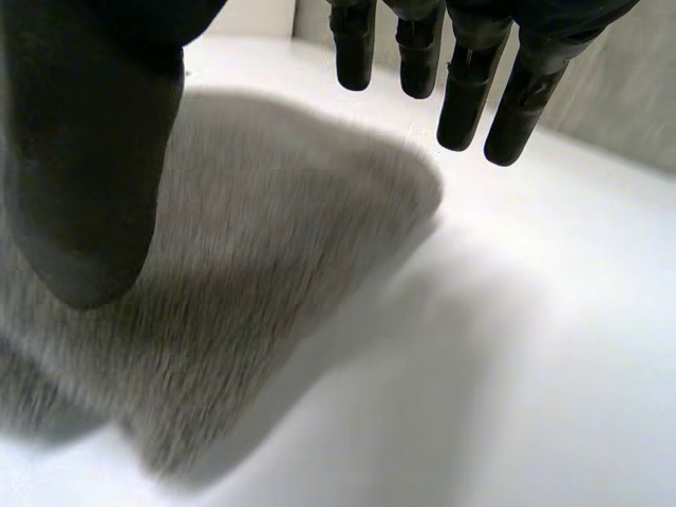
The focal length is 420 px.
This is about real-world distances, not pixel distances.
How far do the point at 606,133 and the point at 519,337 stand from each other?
1.429 ft

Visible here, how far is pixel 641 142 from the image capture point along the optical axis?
0.516 metres

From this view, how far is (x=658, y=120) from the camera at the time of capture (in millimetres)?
498

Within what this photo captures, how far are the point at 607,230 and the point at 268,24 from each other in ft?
2.362

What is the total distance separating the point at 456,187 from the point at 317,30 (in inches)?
23.79

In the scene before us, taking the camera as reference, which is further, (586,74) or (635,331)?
(586,74)

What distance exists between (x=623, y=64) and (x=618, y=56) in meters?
0.012

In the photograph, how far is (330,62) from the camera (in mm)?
734

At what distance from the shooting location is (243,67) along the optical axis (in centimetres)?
62.7

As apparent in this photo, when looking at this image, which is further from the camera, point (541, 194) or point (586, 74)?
point (586, 74)

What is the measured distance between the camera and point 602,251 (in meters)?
0.339

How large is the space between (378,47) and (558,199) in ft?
1.577

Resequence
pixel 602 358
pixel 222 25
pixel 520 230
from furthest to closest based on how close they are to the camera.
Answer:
1. pixel 222 25
2. pixel 520 230
3. pixel 602 358

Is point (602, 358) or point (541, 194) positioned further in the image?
point (541, 194)

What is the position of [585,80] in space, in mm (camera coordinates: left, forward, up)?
(-329, 539, 221)

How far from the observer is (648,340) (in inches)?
10.19

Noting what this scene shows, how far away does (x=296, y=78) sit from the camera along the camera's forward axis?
618mm

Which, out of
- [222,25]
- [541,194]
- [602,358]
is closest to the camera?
[602,358]

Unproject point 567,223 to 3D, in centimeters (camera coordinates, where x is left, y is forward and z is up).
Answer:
(-20.8, 36.9, 2.4)

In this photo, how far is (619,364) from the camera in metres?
0.239

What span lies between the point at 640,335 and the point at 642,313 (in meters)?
0.027

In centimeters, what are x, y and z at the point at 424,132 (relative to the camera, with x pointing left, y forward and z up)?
(-10.9, 50.4, 14.3)

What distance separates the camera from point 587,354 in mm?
242
